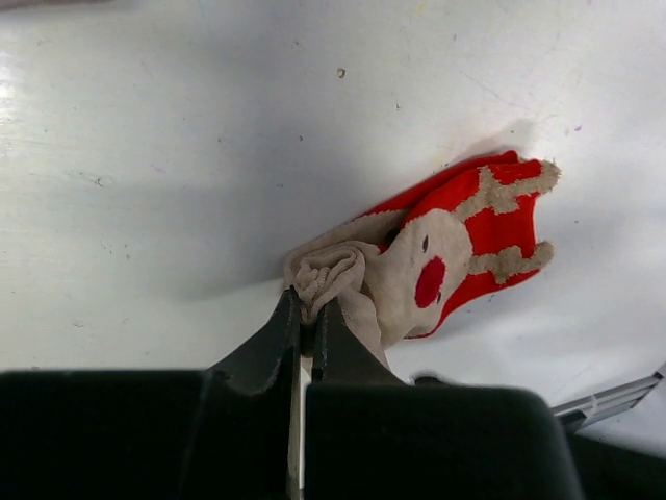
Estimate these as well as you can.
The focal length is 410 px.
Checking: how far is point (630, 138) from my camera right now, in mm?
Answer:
200
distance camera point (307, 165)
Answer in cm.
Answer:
13.6
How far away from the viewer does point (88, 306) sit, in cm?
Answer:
13.5
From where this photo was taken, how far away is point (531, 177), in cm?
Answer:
15.4
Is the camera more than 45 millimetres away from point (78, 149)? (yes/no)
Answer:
yes
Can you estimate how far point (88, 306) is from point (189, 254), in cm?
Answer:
3.7
